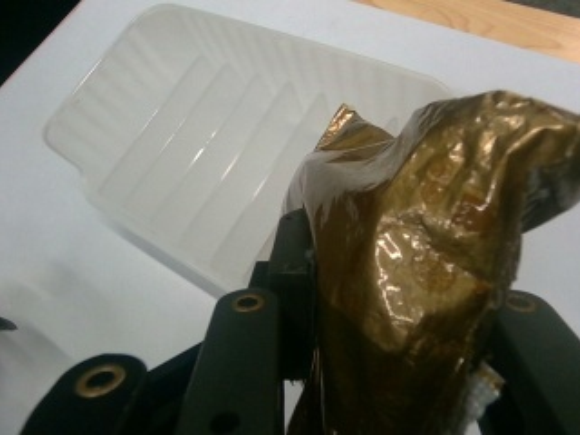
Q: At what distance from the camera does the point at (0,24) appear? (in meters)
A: 0.496 m
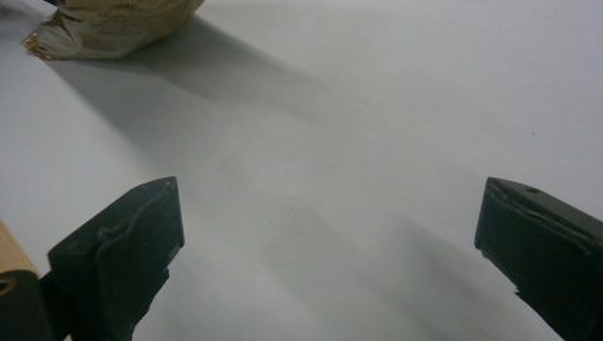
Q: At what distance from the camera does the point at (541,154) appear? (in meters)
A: 0.131 m
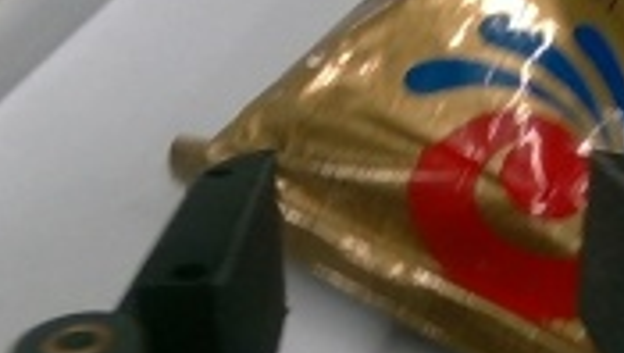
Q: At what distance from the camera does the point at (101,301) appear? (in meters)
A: 0.155 m
